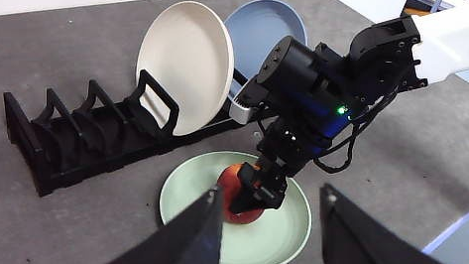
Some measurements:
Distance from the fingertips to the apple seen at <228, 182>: 17.6 inches.
